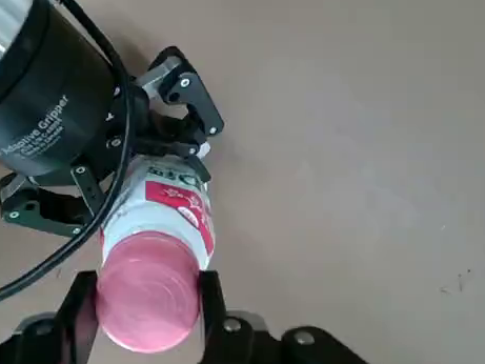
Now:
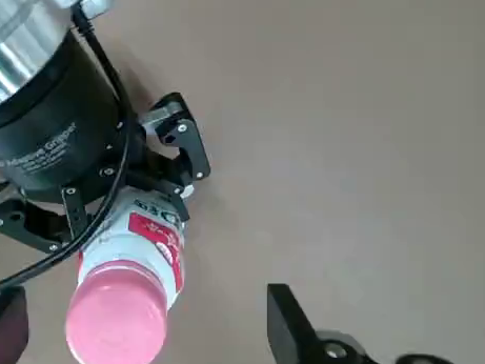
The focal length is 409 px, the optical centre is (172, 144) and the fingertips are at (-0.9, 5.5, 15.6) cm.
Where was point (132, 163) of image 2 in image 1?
[138, 130]
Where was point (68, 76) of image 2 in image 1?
[47, 44]
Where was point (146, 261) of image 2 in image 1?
[169, 228]
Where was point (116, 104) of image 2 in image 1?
[108, 69]
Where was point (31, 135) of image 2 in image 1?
[20, 116]
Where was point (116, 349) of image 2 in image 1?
[150, 324]
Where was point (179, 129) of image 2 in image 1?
[182, 84]
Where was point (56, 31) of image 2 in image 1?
out of view
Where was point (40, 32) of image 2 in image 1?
out of view
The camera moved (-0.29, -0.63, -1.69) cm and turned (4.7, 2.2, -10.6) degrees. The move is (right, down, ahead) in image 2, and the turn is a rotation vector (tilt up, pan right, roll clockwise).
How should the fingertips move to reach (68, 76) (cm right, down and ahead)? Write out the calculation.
Same point in image 1: (47, 44)
Lens distortion: small
Corrected for the turn = (47, 44) rotated by (-4.7, -2.2, 10.6) degrees = (50, 55)
Parallax in y = 55 - 76 = -21 px
Pixels from centre = 55 - 144 = -89 px
Depth = (focal length * move down - pixels from centre * move ahead) / parallax = (409 * (-0.63) - (-89) * (-1.69)) / (-21) = (-257.67 - 150.41) / (-21) = -408.08 / (-21) = 19.4 cm
Right of the camera = (x - centre x) * depth / focal length = (68 - 172) * 19.4 / 409 = -4.9 cm
Down from the camera = (y - centre y) * depth / focal length = (76 - 144) * 19.4 / 409 = -3.2 cm
Offset = (right, down, depth) - fingertips = (-4.9, -3.2, 19.4) - (-0.9, 5.5, 15.6) = (-4.0, -8.7, 3.8) cm
Would the fingertips close on that exact spot? no
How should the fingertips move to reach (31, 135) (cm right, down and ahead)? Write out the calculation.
Same point in image 1: (20, 116)
Lens distortion: small
Corrected for the turn = (20, 116) rotated by (-4.7, -2.2, 10.6) degrees = (8, 120)
Parallax in x = 8 - 31 = -23 px
Pixels from centre = 8 - 172 = -164 px
Depth = (focal length * move right - pixels from centre * move ahead) / parallax = (409 * (-0.29) - (-164) * (-1.69)) / (-23) = (-118.61 - 277.16) / (-23) = -395.77 / (-23) = 17.2 cm
Right of the camera = (x - centre x) * depth / focal length = (31 - 172) * 17.2 / 409 = -5.9 cm
Down from the camera = (y - centre y) * depth / focal length = (135 - 144) * 17.2 / 409 = -0.4 cm
Offset = (right, down, depth) - fingertips = (-5.9, -0.4, 17.2) - (-0.9, 5.5, 15.6) = (-5.0, -5.9, 1.6) cm
Would the fingertips close on that exact spot? no
